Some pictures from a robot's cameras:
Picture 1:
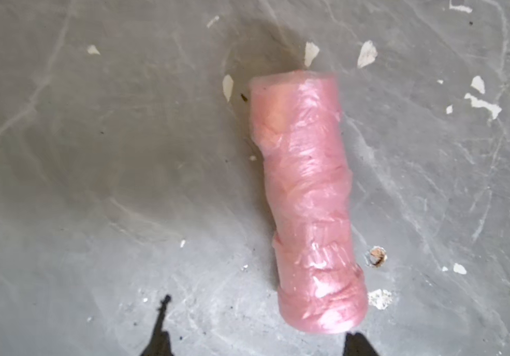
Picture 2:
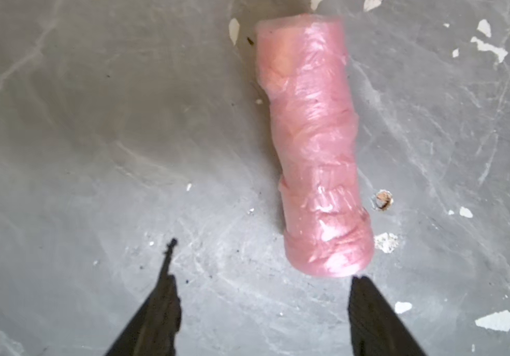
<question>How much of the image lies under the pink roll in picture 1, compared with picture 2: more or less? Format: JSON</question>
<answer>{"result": "less"}</answer>
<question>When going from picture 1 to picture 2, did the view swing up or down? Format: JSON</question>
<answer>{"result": "down"}</answer>
